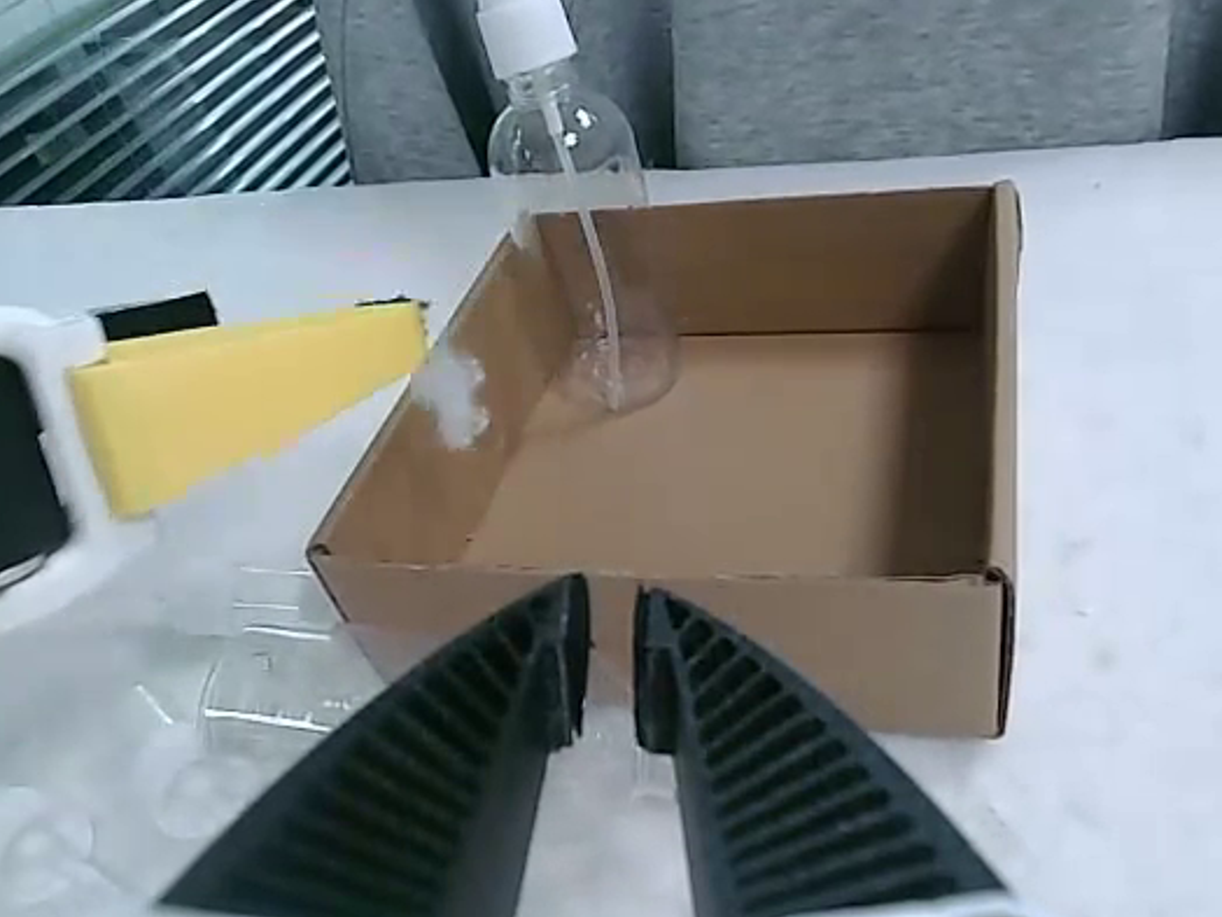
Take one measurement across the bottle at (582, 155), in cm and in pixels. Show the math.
Real size ≈ 4.3 cm
Opposite edges: (503, 182), (634, 138)
Size in the image = √((634 − 503)² + (182 − 138)²) = 138 px
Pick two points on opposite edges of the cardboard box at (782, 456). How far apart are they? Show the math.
Real size ≈ 16.9 cm
Opposite edges: (368, 451), (1012, 460)
Size in the image = √((1012 − 368)² + (460 − 451)²) = 644 px
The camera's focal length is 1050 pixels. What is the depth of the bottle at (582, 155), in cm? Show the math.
Distance from the camera = focal length × real size ÷ size in the image = 1050 × 4.3 ÷ 138 = 32.7 cm
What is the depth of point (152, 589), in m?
0.318
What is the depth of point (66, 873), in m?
0.246
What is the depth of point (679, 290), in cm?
38.6
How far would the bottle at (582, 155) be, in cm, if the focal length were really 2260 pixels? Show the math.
Distance from the camera = focal length × real size ÷ size in the image = 2260 × 4.3 ÷ 138 = 70.4 cm
